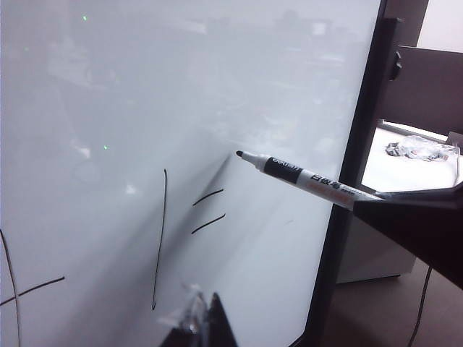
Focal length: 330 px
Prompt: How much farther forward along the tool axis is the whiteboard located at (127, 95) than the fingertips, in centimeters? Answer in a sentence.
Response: Ignoring sideways offset, the whiteboard located at (127, 95) is ahead of the fingertips along the gripper's pointing direction by 13.2 cm.

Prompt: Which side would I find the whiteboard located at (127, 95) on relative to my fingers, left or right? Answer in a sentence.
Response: Compared with the jaws, the whiteboard located at (127, 95) is off to the left.

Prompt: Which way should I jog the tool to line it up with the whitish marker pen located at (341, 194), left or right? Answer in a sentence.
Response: Measured against the claw, the whitish marker pen located at (341, 194) lies right.

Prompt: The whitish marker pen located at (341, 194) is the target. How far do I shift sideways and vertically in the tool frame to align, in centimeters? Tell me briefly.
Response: Shift 8.1 cm to the right and 4.4 cm down.

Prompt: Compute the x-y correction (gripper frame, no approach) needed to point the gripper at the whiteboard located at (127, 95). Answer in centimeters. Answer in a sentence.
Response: Move the gripper 5.8 cm to the left and 2.4 cm up.

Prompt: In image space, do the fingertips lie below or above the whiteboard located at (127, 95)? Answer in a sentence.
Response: In the picture, the fingertips are below the whiteboard located at (127, 95).

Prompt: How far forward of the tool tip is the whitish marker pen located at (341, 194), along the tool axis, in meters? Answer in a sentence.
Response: The remaining forward travel before the fingers are even with the whitish marker pen located at (341, 194) is 0.130 m.

